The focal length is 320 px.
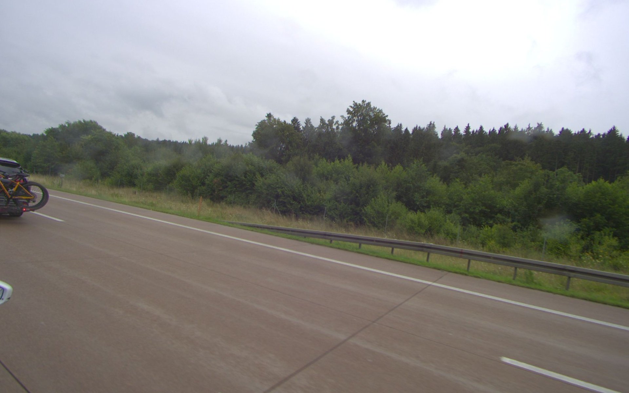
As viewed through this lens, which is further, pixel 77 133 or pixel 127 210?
pixel 77 133

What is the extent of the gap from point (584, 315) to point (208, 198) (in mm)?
36036

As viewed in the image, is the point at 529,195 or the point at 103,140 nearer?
the point at 529,195

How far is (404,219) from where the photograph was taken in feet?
96.7

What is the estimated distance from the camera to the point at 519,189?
30.9m

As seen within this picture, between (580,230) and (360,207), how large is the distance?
17696 millimetres

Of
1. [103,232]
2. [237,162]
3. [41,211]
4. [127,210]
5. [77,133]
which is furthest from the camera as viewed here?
[77,133]

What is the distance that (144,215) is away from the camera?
15.5 meters

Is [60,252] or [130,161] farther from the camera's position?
[130,161]

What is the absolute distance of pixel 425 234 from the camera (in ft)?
85.1

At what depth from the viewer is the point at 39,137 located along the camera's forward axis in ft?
219

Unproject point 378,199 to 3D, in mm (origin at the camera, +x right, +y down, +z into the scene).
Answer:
(5227, -459, 27054)

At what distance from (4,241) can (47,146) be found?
66.9 meters

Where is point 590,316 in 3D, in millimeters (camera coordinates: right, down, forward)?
(5739, 2230, 6753)

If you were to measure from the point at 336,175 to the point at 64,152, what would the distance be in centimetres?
5363

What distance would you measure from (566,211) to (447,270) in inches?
952

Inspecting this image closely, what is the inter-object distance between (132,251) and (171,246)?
3.94 ft

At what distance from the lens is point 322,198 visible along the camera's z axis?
31.9 m

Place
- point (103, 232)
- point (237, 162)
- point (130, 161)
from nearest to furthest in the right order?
point (103, 232)
point (237, 162)
point (130, 161)

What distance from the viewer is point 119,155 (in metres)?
60.0

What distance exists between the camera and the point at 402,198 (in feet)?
107

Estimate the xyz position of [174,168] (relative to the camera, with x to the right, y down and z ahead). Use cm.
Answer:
(-1884, -464, 4293)

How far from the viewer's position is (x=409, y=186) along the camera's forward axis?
33637 mm
